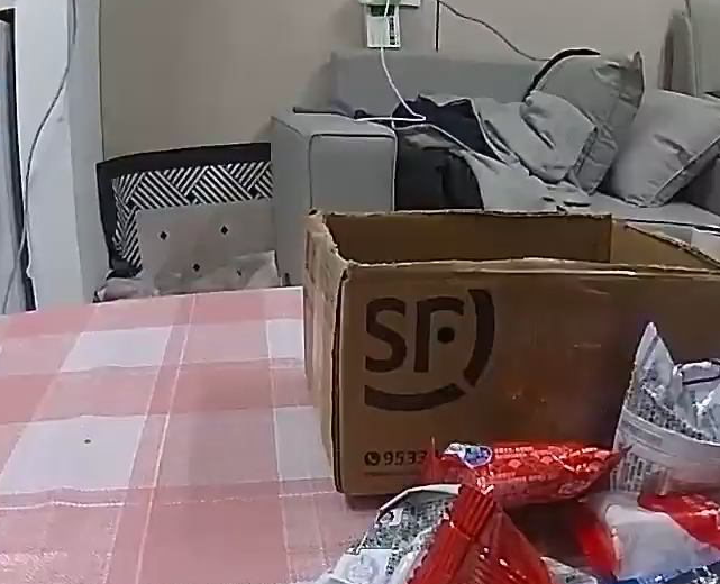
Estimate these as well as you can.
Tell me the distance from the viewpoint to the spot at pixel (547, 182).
Approximately 2.068 m.

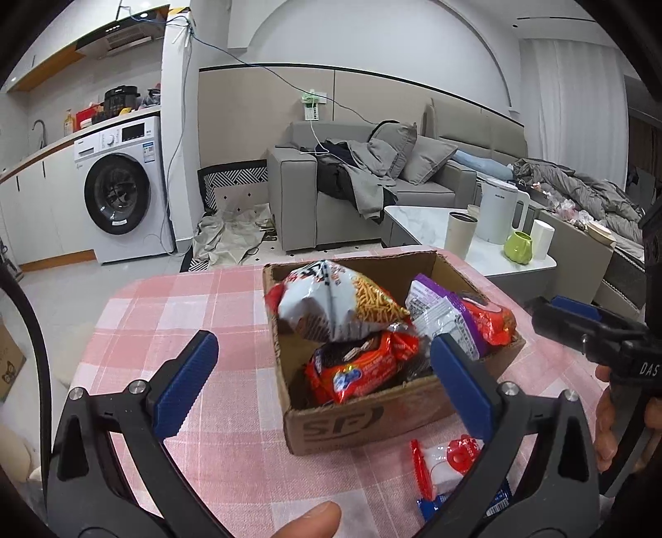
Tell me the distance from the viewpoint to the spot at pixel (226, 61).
Approximately 1.553 m.

